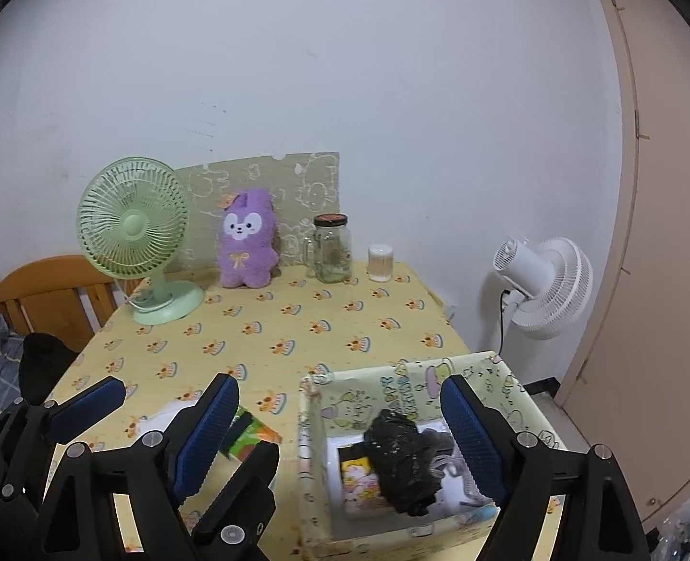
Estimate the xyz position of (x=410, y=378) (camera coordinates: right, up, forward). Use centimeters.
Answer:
(6.1, -8.9, 25.8)

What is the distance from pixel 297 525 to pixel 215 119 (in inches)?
29.81

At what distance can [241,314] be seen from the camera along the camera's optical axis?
21.13 inches

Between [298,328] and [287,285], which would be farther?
[287,285]

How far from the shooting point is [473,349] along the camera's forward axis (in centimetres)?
94.6

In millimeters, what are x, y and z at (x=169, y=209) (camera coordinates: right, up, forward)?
(-300, 127, 437)

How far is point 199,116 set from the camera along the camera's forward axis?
0.564 metres

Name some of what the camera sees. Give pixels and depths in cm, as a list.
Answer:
- white floor fan [544,285]: 62.9 cm
- cartoon-print fabric basket [408,376]: 25.6 cm
- purple plush [247,244]: 60.6 cm
- yellow packet [357,483]: 20.9 cm

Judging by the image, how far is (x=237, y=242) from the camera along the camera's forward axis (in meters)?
0.604

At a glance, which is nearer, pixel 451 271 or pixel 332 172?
pixel 332 172

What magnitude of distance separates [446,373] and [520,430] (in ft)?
0.303

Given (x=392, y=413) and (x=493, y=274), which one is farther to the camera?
(x=493, y=274)

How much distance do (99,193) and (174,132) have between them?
314mm

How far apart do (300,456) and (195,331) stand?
39.3 centimetres

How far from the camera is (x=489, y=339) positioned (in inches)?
36.94

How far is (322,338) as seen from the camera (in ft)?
1.525

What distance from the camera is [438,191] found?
713 millimetres

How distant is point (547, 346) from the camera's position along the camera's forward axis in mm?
997
